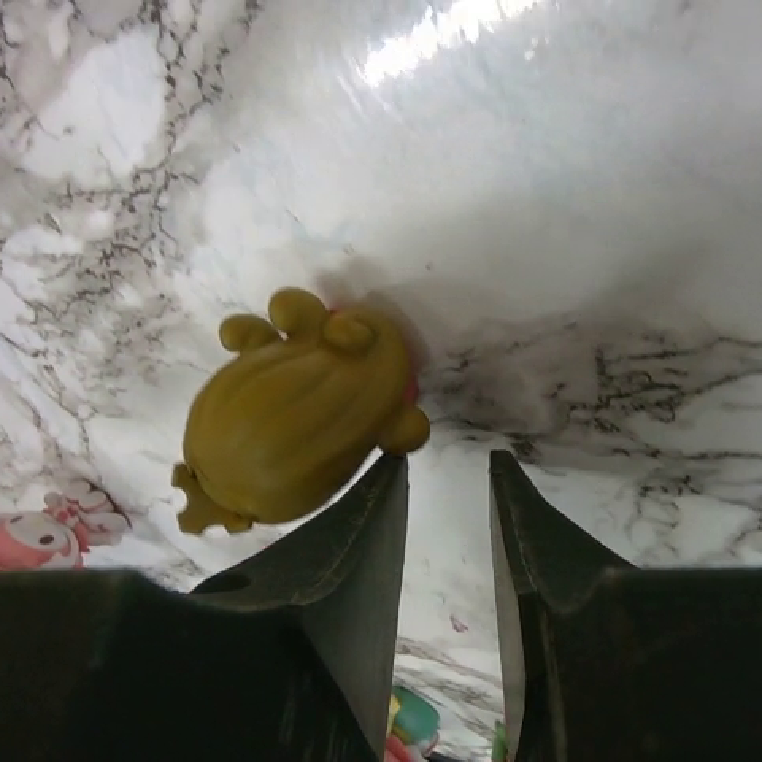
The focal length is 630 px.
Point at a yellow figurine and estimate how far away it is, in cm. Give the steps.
Pixel: (286, 421)
Edge pixels: (185, 458), (405, 344)
Apparent span = √((405 - 185)² + (458 - 344)²) = 248 px
Physical span ≈ 5.0 cm
Depth = focal length · physical span / apparent span = 630 · 5.0 / 248 = 12.7 cm
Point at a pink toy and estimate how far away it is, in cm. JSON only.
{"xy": [50, 538], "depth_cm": 27.5}
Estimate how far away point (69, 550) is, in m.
0.276
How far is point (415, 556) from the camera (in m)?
0.204
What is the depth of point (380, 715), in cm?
10.7
